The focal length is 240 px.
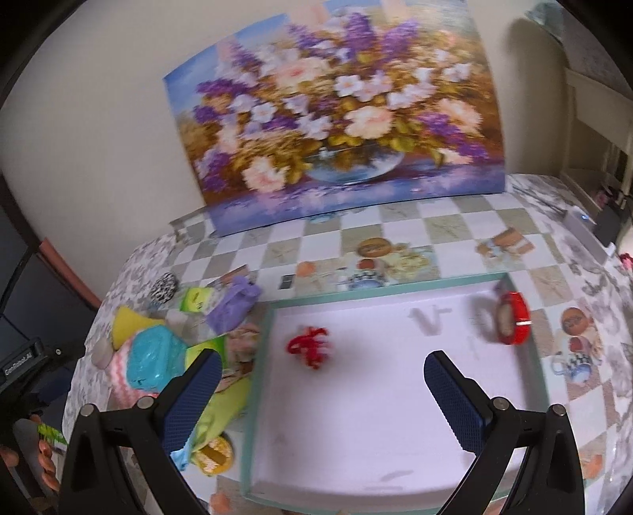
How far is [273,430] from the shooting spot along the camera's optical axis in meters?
0.222

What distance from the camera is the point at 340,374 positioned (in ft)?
0.805

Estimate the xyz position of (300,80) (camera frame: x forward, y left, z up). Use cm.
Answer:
(29.7, 3.2, 32.2)

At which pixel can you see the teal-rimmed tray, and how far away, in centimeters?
(259,380), 24.4 centimeters

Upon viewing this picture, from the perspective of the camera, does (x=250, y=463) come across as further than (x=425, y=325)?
No

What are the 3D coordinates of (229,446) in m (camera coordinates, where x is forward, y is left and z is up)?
(0.210, 0.102, -0.186)

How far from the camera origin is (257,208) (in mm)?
446

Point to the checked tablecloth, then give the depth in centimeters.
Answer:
(435,228), 33.3 centimeters

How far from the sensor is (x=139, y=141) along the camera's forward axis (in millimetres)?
421

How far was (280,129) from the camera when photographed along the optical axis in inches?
13.90

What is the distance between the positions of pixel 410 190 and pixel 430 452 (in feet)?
1.254

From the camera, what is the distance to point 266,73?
292mm

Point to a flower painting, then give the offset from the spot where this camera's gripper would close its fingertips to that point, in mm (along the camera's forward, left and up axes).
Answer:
(336,126), offset (210, -25, 284)

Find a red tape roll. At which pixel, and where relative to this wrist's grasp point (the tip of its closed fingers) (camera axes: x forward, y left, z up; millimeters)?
(512, 323), offset (48, -184, -6)

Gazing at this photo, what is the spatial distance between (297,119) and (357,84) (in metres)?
0.116

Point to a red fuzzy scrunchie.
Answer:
(310, 348)

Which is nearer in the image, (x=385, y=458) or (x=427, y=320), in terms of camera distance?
(x=385, y=458)

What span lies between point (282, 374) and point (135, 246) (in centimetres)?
82.3

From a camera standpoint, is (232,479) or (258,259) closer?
(232,479)

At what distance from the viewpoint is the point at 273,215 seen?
1.478 ft

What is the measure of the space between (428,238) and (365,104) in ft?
0.767

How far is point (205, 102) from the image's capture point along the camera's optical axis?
0.328m
